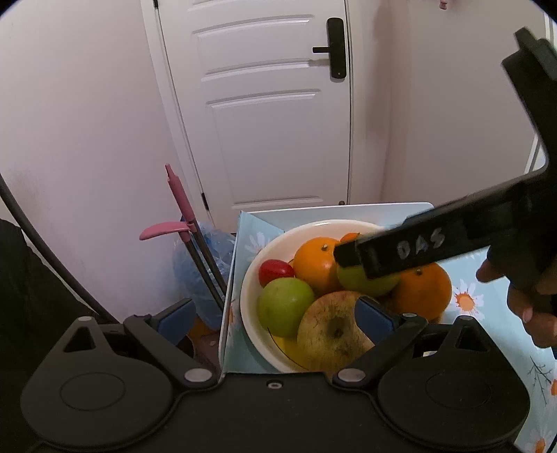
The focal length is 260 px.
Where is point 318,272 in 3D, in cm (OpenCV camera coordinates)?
(4.2, 3.1, 25.0)

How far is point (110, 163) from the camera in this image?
2.198 ft

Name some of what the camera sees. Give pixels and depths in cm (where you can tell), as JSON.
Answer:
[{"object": "white door", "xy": [271, 115], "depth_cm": 106.4}, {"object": "brownish apple", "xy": [330, 335], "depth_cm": 17.5}, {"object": "green apple", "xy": [362, 283]}, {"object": "cream bowl", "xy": [251, 278], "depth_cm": 26.8}]

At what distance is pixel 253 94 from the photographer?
39.34 inches

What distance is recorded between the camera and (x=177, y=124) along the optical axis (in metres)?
1.069

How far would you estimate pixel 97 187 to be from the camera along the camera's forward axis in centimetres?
61.7

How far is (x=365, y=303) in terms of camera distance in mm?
123

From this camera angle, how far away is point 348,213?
335mm

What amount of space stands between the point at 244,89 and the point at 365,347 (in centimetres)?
111.5

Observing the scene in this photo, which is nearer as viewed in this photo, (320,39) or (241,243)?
(241,243)

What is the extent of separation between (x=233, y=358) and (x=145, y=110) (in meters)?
1.018

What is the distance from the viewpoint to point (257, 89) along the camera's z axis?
982 mm

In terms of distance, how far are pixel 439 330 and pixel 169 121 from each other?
50.01 inches

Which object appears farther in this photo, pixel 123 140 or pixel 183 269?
pixel 183 269

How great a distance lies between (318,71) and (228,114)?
44.3cm

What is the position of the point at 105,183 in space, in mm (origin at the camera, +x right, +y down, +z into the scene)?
(-518, -175, 655)

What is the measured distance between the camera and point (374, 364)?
0.064 metres

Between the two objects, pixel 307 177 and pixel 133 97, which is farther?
pixel 307 177
